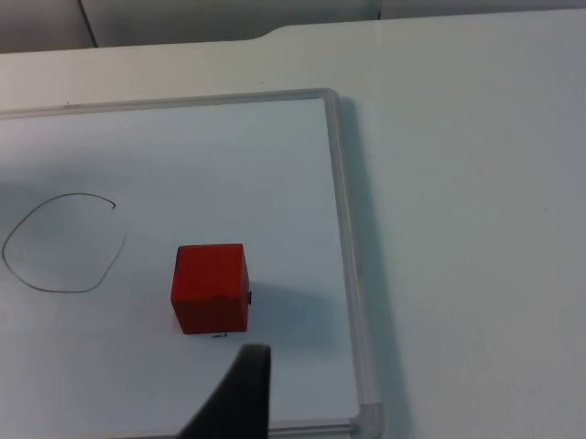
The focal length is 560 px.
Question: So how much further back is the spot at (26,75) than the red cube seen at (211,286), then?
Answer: 308 millimeters

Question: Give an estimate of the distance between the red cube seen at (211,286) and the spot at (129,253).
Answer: 131 millimeters

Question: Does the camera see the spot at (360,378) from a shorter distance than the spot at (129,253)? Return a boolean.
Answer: true

